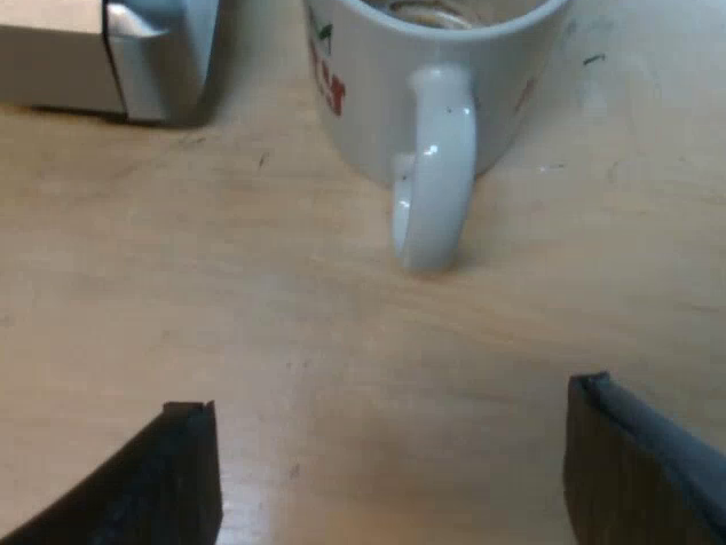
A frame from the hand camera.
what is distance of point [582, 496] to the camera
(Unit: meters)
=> 0.108
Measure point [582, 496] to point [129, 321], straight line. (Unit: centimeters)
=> 18.8
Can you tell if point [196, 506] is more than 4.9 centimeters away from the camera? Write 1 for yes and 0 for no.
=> 1
